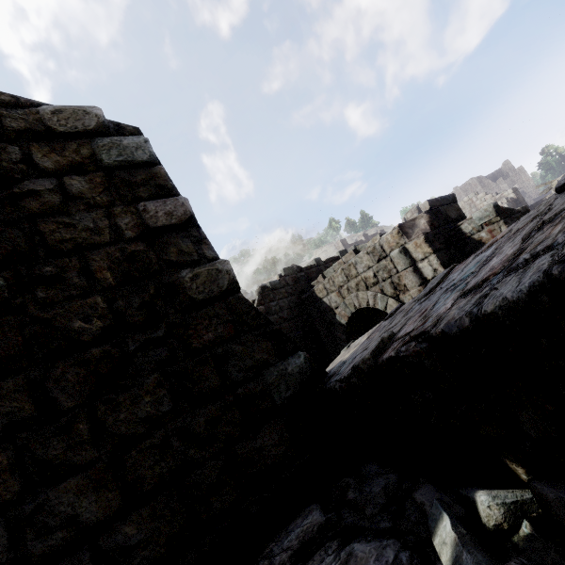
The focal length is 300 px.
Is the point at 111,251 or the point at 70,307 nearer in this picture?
the point at 70,307

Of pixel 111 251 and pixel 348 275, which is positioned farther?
pixel 348 275

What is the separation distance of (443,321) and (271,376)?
7.33 ft

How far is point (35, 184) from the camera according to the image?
316 cm

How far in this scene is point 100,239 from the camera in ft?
10.5

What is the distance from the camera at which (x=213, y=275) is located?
352cm

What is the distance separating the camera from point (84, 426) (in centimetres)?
260

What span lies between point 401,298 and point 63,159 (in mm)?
7193

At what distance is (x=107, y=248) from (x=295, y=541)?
321cm

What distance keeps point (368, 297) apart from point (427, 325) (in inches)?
275

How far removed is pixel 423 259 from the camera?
685cm

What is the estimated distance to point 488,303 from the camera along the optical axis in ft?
3.86

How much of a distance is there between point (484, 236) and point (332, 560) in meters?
6.62

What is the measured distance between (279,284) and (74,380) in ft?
28.5

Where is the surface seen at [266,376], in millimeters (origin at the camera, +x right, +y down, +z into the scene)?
(-165, 1026, 3323)

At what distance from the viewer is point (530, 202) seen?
68.0 metres

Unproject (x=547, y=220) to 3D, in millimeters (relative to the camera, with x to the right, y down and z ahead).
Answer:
(1297, -301, 1434)

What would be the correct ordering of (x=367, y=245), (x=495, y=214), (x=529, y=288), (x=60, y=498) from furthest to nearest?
(x=367, y=245)
(x=495, y=214)
(x=60, y=498)
(x=529, y=288)

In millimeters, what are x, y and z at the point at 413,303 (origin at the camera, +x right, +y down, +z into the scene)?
(1275, 205, 2887)

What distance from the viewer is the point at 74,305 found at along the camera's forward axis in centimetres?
290

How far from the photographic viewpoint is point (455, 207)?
765 centimetres

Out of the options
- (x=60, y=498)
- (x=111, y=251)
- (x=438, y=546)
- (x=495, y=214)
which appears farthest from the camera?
(x=495, y=214)

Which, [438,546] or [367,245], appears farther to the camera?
[367,245]
